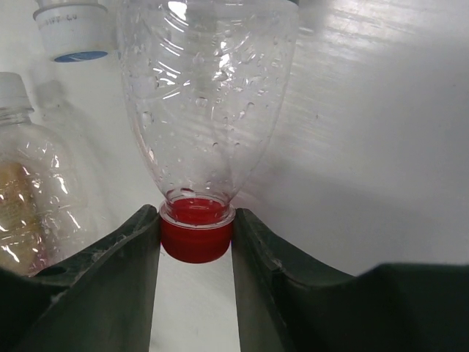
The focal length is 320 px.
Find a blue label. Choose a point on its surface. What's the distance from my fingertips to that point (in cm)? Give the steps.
Where the fingertips would meet: at (196, 213), depth ≈ 14.9 cm
Blue label: at (88, 55), depth ≈ 14.4 cm
Ahead = object depth − fingertip depth = 14.4 − 14.9 = -0.5 cm
Right of the fingertips ≈ -4.9 cm
Down from the fingertips ≈ -7.3 cm
Straight-line distance = √(ahead² + right² + down²) = √((-0.5)² + (-4.9)² + (-7.3)²) = 8.8 cm
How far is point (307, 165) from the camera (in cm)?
14.3
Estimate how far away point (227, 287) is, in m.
0.184
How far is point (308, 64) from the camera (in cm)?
13.2
